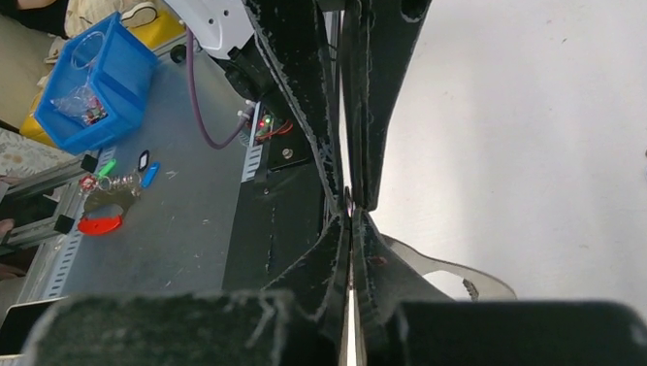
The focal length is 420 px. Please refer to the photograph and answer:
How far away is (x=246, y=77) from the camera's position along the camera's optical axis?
540mm

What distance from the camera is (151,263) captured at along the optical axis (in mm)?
598

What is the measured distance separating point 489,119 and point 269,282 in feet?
0.973

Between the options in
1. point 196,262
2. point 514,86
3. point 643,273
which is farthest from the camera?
point 196,262

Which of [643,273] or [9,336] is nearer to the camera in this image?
[643,273]

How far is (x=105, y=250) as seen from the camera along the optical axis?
66.8 centimetres

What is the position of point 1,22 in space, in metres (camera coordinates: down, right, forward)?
(-0.881, -1.762, 2.395)

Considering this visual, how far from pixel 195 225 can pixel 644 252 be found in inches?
20.01

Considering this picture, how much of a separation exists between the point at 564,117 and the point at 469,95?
10.3cm

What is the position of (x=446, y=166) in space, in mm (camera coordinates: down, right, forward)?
(-17, 129, 427)

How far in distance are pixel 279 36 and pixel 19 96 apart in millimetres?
2889

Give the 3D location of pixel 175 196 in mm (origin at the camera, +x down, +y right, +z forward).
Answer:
(20, -220, 644)

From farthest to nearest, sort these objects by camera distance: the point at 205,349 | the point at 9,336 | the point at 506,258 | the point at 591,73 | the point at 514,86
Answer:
the point at 9,336, the point at 514,86, the point at 591,73, the point at 506,258, the point at 205,349

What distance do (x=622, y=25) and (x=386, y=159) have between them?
0.912 feet

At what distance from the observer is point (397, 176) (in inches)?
17.83

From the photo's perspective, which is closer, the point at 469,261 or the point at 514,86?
the point at 469,261

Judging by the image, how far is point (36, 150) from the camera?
2.321 metres

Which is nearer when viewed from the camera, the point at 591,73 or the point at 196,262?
the point at 591,73

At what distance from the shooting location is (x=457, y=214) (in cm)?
39.7

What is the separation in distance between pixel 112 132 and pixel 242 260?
0.449 m

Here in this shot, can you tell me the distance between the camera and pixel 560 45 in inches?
16.60

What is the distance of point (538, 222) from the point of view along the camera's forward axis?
13.86 inches

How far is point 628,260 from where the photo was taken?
0.305 m
